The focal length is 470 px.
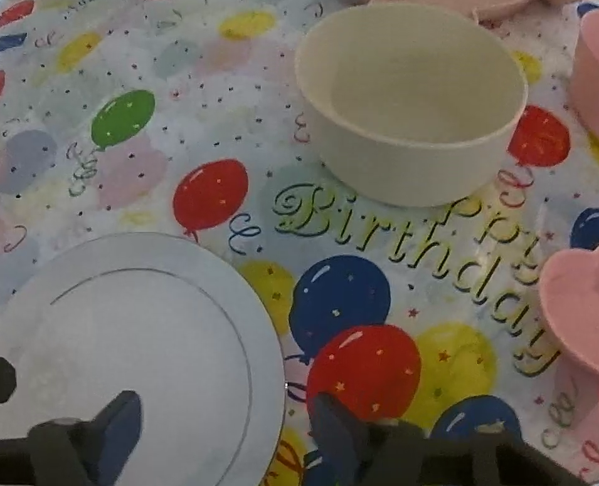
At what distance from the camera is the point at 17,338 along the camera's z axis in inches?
8.33

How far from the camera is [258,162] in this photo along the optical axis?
0.836 feet

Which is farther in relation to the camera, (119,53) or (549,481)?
(119,53)

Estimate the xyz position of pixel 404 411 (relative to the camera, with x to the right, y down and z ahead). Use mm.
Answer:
(45, 68, 181)

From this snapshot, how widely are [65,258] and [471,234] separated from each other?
0.700 feet

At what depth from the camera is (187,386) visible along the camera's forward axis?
192 mm

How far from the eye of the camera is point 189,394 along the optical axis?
0.189 metres

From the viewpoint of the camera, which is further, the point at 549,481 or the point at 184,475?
the point at 184,475

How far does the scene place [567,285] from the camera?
18.9 cm

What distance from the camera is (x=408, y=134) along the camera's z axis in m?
0.249

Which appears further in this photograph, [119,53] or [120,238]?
[119,53]

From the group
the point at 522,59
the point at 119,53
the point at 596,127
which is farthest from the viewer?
the point at 119,53

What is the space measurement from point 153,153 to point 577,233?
9.65 inches

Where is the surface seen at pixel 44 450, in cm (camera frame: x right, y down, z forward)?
(-4.6, 3.8, 7.0)

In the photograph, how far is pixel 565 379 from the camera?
0.180 meters

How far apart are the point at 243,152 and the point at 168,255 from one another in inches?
2.93

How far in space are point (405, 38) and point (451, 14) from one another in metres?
0.030

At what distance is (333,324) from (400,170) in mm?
74

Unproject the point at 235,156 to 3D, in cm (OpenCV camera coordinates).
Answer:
(-3.5, -4.9, 25.9)

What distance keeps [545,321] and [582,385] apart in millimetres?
40

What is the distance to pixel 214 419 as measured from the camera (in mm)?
181

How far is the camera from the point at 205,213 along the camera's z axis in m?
0.241

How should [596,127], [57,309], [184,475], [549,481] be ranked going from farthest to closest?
[596,127] → [57,309] → [184,475] → [549,481]
